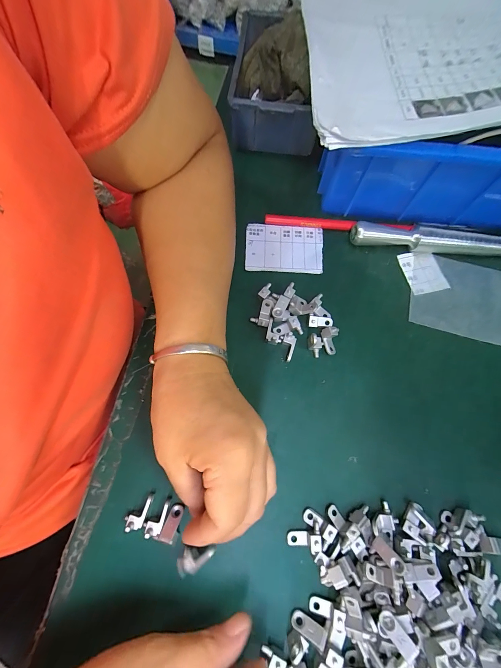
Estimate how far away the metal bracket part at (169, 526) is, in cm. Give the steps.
Opposite edges: (183, 505), (162, 543)
Physical span ≈ 3.1 cm
Apparent span = √((183 - 162)² + (543 - 505)²) = 43 px
Focal length ≈ 270 px
Depth = focal length · physical span / apparent span = 270 · 3.1 / 43 = 19.5 cm
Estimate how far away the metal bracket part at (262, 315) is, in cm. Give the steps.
Opposite edges: (270, 299), (257, 325)
Physical span ≈ 2.6 cm
Apparent span = √((270 - 257)² + (325 - 299)²) = 29 px
Depth = focal length · physical span / apparent span = 270 · 2.6 / 29 = 24.2 cm
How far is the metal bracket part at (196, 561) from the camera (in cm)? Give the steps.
Opposite edges: (181, 576), (216, 546)
Physical span ≈ 3.1 cm
Apparent span = √((216 - 181)² + (576 - 546)²) = 46 px
Depth = focal length · physical span / apparent span = 270 · 3.1 / 46 = 18.2 cm
